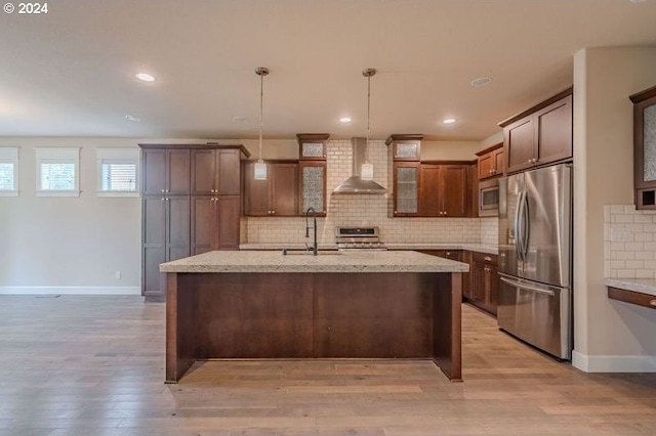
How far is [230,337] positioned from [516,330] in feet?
9.61

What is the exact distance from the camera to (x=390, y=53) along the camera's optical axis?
9.92 ft

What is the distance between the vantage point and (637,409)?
235 cm

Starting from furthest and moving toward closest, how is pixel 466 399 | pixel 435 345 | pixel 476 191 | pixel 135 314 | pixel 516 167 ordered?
pixel 476 191, pixel 135 314, pixel 516 167, pixel 435 345, pixel 466 399

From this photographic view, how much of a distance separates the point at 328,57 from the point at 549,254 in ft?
8.74

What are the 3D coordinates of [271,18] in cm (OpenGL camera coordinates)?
(-41, 142, -253)

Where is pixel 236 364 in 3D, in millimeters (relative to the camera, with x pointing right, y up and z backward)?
(-790, -1266, -3047)

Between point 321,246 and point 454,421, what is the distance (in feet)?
12.3

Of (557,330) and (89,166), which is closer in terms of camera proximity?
(557,330)

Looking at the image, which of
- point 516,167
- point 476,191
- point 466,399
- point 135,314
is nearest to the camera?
point 466,399

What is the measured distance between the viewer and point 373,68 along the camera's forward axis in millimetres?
3299

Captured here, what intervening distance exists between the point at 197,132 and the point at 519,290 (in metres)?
5.04

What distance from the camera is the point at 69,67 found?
3.32m

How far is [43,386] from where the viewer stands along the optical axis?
8.75ft

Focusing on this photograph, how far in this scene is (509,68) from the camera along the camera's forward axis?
3.31m

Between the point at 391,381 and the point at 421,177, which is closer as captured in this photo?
the point at 391,381

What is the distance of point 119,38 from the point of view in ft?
9.16

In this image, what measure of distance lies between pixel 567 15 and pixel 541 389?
107 inches

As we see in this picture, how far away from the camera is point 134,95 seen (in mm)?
4055

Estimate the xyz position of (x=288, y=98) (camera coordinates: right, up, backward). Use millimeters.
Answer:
(-460, 1391, -4125)

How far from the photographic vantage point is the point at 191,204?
5.48m

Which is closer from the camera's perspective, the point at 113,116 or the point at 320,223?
the point at 113,116

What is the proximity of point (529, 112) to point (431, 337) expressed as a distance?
2.55 meters
